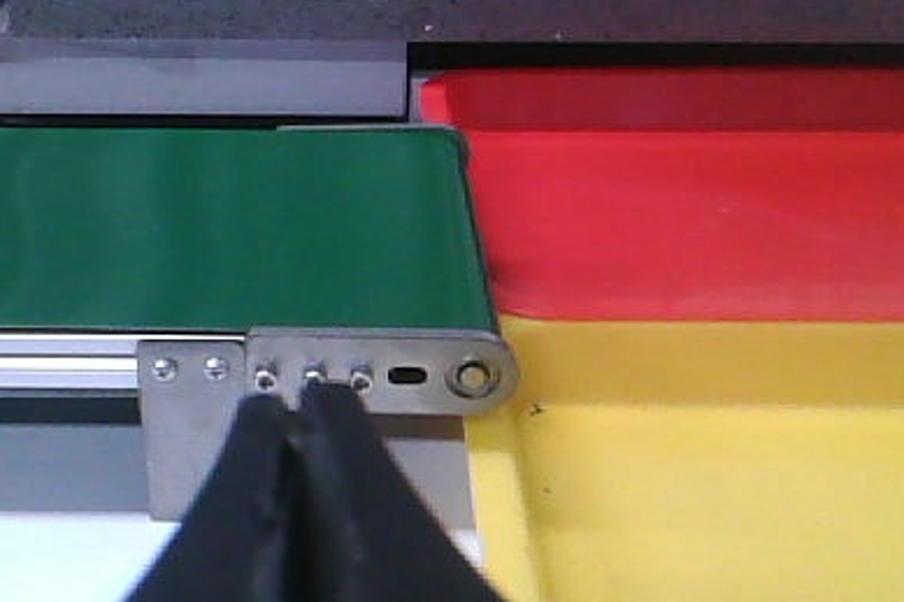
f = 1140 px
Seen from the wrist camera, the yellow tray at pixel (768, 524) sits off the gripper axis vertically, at 6.3 in down.
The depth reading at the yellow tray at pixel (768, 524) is 14.1 in.
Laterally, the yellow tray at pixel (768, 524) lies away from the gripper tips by 5.7 in to the right.
